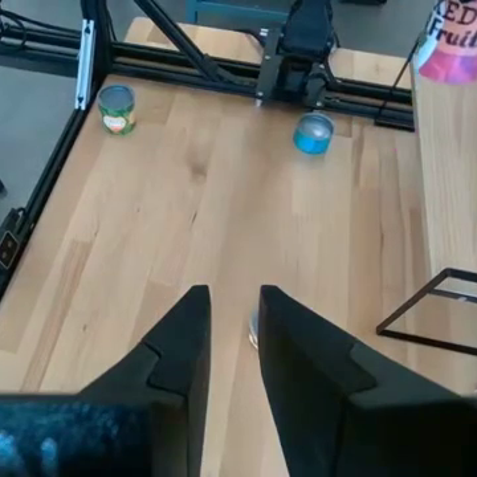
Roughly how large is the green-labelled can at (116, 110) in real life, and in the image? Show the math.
Physical size ≈ 8.2 cm
Endpoints: (116, 85), (116, 134)
Size in the image = 134 − 85 = 49 px
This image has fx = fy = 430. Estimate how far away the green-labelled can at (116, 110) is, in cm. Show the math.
Depth = focal length × physical size ÷ size in the image = 430 × 8.2 ÷ 49 = 72.0 cm
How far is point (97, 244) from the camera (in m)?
0.64
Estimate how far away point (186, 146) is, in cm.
74.7
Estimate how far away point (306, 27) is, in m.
0.67
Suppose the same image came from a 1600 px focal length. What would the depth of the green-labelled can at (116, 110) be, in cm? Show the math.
Depth = focal length × physical size ÷ size in the image = 1600 × 8.2 ÷ 49 = 267.8 cm
